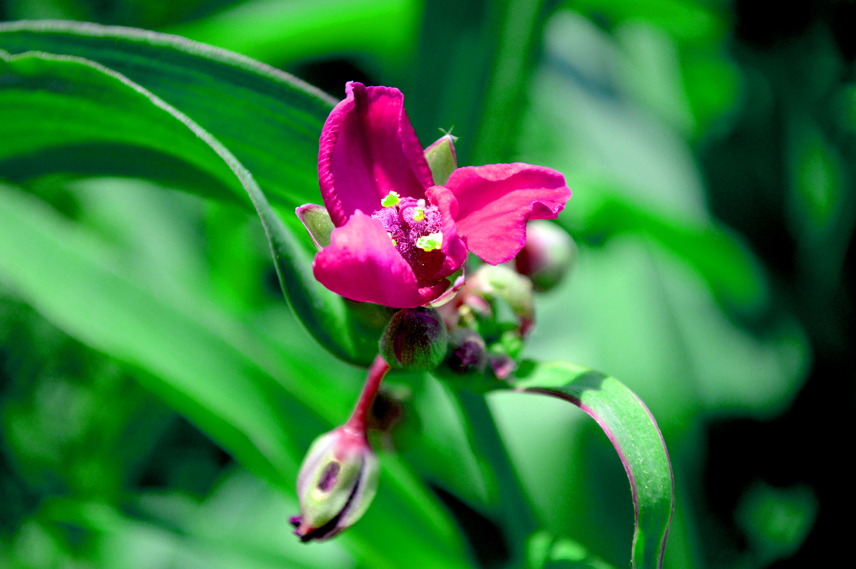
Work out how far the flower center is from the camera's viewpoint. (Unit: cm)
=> Around 9.6cm.
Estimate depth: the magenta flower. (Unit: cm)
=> Around 9.6cm.
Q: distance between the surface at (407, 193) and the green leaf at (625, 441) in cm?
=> Around 3.4cm.
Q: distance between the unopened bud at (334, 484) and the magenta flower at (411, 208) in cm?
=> Around 3.1cm.
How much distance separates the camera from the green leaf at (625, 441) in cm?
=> Around 8.9cm.
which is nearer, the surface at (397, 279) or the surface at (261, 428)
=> The surface at (397, 279).
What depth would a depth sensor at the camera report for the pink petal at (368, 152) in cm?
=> Around 9.6cm.
